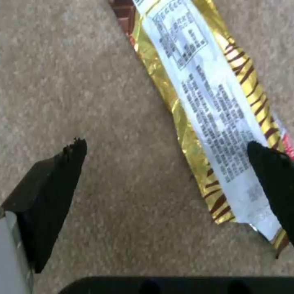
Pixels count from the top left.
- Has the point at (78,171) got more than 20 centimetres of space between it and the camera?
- No
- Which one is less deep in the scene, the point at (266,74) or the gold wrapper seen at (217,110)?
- The gold wrapper seen at (217,110)
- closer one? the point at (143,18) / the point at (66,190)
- The point at (66,190)
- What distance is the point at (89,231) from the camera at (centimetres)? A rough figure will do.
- 12 centimetres
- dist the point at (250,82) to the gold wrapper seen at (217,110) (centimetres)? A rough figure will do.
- 2 centimetres
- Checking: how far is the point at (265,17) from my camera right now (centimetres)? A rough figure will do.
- 16 centimetres
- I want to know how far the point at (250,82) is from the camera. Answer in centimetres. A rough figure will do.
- 12 centimetres
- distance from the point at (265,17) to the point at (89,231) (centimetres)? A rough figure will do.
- 18 centimetres
